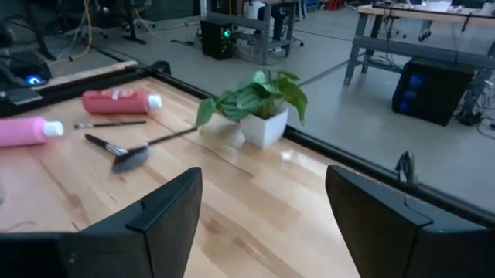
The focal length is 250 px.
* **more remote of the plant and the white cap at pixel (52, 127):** the white cap
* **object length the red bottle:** 17 centimetres
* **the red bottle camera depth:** 55 centimetres
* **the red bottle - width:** 5 centimetres
